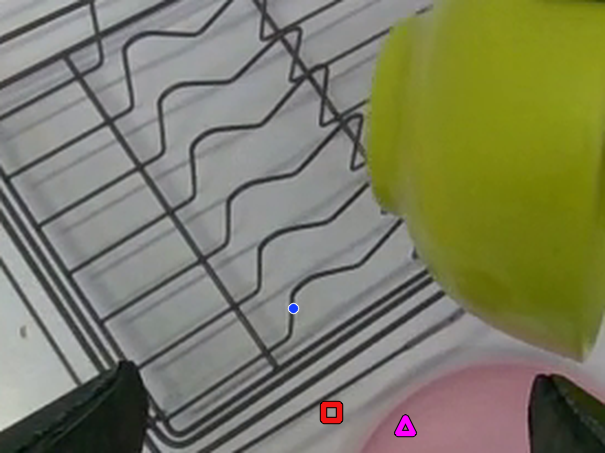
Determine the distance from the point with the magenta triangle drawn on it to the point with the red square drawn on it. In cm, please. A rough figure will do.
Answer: 4
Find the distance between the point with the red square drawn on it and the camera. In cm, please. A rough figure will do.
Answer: 47
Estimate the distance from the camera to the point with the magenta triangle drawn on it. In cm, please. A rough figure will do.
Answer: 46
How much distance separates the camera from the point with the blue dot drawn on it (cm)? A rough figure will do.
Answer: 48
